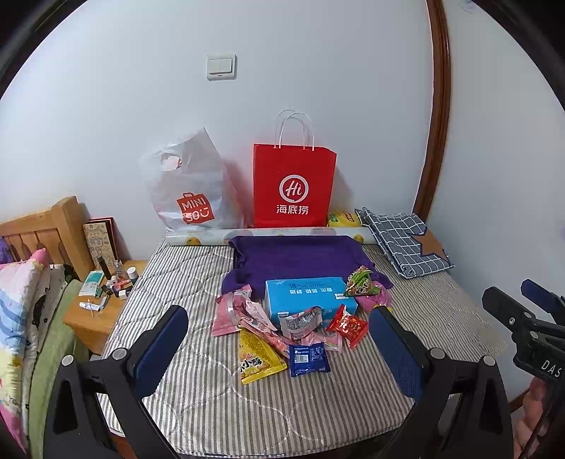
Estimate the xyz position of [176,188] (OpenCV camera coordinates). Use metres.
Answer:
(-0.268, -0.150, 0.509)

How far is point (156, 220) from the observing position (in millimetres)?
709

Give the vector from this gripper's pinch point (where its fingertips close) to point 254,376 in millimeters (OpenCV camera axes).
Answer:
(-36, 157, 145)

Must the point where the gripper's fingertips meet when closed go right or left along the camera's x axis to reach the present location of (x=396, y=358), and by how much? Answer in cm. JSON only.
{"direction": "right", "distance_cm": 5.0}

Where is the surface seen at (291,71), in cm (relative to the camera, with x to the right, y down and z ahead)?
(3.7, -52.0, 49.6)

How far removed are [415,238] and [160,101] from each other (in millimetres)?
953

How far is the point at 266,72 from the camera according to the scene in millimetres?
493

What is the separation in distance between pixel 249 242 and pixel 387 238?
1.308ft

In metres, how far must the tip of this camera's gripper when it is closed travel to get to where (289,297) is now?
0.237

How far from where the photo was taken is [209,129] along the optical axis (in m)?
0.570

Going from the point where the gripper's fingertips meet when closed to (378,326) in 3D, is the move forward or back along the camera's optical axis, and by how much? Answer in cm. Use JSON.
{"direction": "back", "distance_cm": 3.7}

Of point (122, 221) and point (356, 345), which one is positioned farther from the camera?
point (122, 221)

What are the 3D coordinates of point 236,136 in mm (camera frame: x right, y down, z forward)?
(-131, -332, 596)

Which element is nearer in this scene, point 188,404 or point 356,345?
point 188,404

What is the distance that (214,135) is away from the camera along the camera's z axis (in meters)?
0.583

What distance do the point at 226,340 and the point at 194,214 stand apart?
0.369 metres

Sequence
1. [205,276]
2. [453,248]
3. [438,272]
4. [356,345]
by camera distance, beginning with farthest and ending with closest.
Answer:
[453,248]
[438,272]
[205,276]
[356,345]

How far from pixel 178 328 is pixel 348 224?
67.2cm

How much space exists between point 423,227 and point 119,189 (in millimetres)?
1124

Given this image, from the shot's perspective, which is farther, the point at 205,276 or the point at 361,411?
the point at 205,276

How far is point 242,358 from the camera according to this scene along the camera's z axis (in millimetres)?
281

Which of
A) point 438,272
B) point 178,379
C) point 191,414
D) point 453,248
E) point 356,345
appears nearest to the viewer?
point 191,414

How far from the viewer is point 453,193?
1.953ft

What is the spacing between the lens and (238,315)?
340 millimetres

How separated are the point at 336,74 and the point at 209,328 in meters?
0.765

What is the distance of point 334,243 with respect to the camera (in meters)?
0.618

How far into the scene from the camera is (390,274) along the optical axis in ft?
1.738
